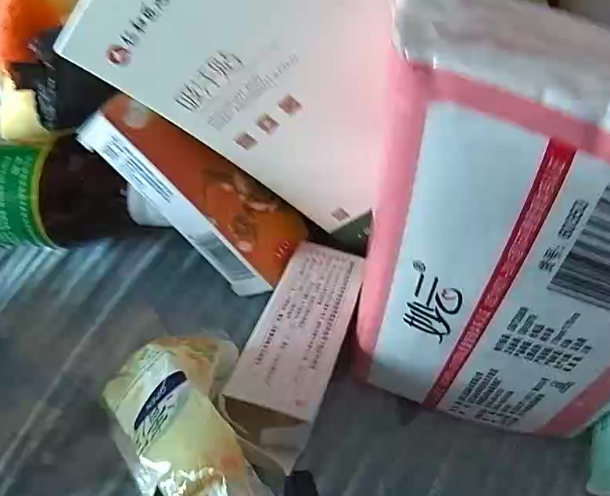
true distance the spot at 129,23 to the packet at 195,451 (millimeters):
101
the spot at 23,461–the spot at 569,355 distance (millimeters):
171
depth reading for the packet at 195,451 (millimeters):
101
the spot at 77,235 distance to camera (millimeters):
161
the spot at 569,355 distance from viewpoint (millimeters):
104
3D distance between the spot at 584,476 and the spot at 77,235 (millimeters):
198
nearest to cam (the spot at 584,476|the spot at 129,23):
spot at 129,23
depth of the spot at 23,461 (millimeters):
132
